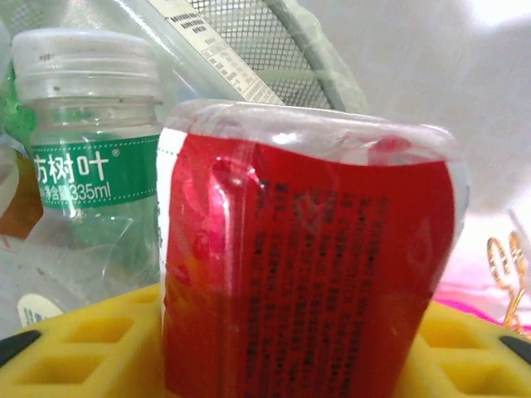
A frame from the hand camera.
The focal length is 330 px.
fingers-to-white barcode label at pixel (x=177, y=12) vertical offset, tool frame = up 7.4cm
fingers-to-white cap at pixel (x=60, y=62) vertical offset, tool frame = up 6.2cm
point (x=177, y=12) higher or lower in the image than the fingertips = higher
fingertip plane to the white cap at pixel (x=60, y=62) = 2.3cm
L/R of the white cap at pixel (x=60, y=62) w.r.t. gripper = left
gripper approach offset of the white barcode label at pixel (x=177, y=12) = 7.8cm
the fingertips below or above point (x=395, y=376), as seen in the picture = above
